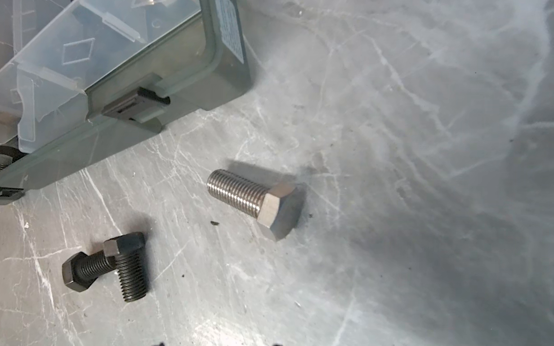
What's the camera's distance to the surface at x=351, y=187, in centimeters?
15.2 cm
depth from camera for the surface at x=91, y=293
[centimeters]
20.8 cm
Work out how far the surface at x=485, y=272 is from the camera's viewpoint. [centimeters]
13.2 cm
Judge whether the surface at x=8, y=277 lies more than 10 cm away from the camera. (Y/N)
Y
How much distance separates the camera from the surface at x=489, y=204, in centimeters?
13.4 cm
How far back from the lens is the surface at x=67, y=103, in centimeters?
20.9 cm
